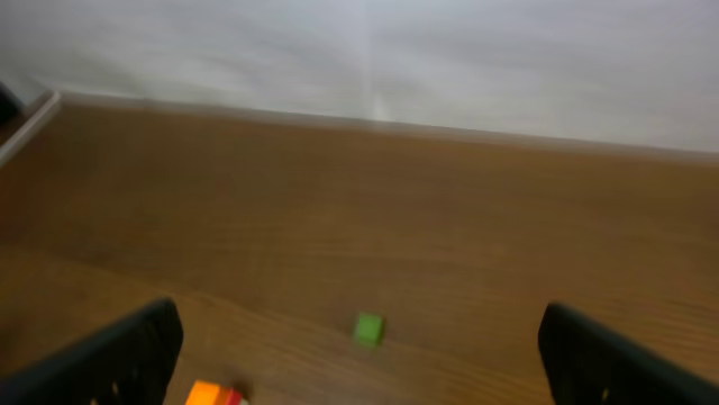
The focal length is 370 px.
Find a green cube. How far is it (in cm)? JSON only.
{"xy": [371, 322], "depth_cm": 41.6}
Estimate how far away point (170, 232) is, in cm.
56.5
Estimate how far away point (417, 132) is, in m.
0.645
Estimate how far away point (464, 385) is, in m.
0.387
